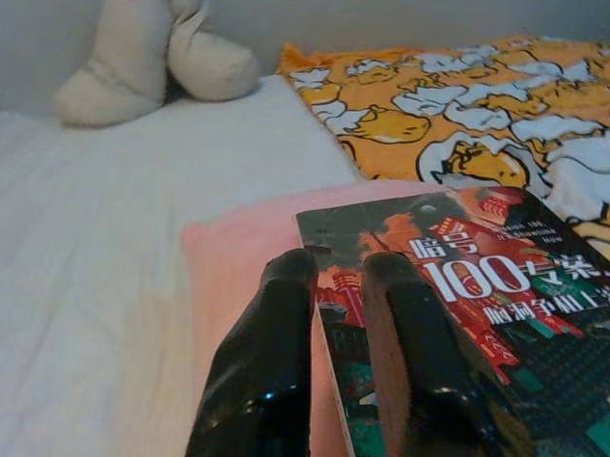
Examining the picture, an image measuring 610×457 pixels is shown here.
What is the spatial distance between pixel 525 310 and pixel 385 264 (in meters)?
0.11

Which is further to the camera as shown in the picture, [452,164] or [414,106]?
[414,106]

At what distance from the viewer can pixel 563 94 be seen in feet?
2.33

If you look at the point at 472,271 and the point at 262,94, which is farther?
the point at 262,94

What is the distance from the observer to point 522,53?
945mm

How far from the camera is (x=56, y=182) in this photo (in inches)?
25.70

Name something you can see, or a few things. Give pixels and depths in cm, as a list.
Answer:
- cushion (236, 257): 26.4 cm
- book (498, 296): 17.7 cm

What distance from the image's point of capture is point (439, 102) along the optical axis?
2.401 ft

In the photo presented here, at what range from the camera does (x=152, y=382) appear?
0.31 m

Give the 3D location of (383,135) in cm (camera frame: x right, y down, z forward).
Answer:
(12.8, -15.2, 64.0)

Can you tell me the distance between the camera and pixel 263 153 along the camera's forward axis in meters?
0.66

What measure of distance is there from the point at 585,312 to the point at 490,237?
5.5 centimetres

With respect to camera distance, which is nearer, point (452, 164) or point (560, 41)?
point (452, 164)

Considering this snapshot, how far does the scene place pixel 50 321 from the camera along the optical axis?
384mm

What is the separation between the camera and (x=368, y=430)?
5.32 inches

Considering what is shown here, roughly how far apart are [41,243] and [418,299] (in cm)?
56.1

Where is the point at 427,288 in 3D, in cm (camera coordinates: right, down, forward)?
(2.4, 1.2, 7.8)

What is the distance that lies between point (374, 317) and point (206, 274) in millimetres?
202
